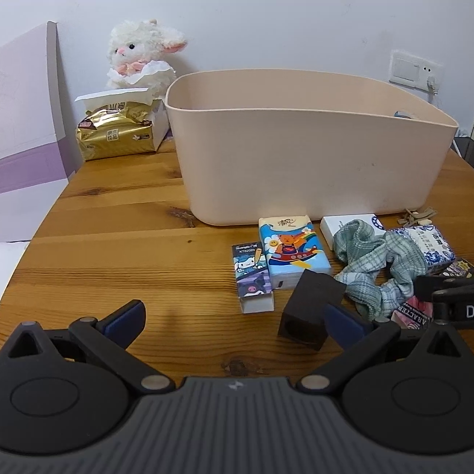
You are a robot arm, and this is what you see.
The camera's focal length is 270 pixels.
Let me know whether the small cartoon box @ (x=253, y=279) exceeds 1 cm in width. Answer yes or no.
yes

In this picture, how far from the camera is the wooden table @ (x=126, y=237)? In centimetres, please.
approx. 25 cm

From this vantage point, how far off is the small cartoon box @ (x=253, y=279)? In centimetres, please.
approx. 19 cm

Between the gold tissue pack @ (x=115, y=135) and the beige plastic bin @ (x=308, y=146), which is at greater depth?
the gold tissue pack

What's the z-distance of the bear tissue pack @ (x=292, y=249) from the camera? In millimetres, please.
approx. 208 mm

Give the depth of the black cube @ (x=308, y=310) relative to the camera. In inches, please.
approx. 6 in

